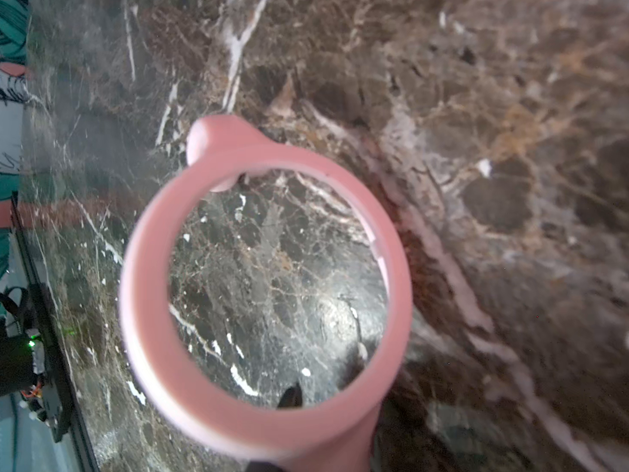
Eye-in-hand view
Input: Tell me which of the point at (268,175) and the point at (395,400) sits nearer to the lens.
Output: The point at (395,400).
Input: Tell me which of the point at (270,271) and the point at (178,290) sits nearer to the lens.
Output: The point at (270,271).
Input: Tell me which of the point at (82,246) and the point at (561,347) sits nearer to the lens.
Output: The point at (561,347).
